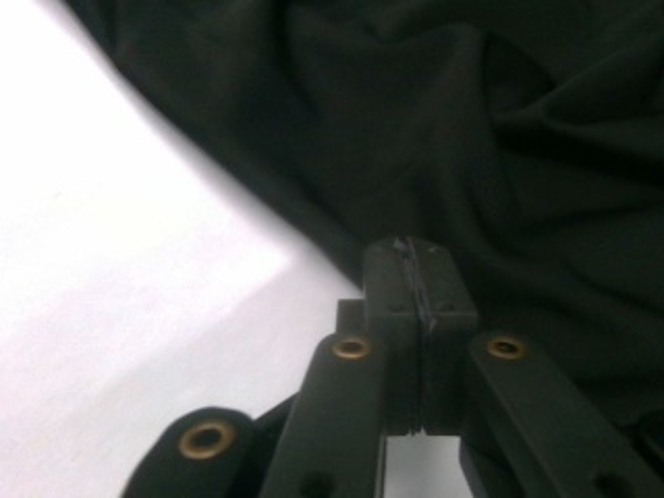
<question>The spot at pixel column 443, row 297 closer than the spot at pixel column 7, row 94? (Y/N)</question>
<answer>Y</answer>
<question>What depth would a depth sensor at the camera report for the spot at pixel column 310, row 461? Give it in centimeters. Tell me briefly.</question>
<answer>The camera is 5.3 centimetres from the spot at pixel column 310, row 461.</answer>
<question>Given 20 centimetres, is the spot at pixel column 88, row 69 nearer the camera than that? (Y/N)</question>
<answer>Y</answer>
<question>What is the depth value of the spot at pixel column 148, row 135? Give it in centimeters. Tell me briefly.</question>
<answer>Somewhere near 12.8 centimetres.</answer>
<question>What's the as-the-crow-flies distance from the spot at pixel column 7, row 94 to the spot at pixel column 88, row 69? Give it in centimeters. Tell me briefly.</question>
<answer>Somewhere around 2.2 centimetres.</answer>
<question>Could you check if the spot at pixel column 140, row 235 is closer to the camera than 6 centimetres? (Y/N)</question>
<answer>N</answer>
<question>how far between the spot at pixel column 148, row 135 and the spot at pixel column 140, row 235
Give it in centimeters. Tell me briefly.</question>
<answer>Best guess: 3.1 centimetres.</answer>
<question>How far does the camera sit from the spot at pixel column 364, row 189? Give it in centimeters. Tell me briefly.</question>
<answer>I'd say 10.4 centimetres.</answer>
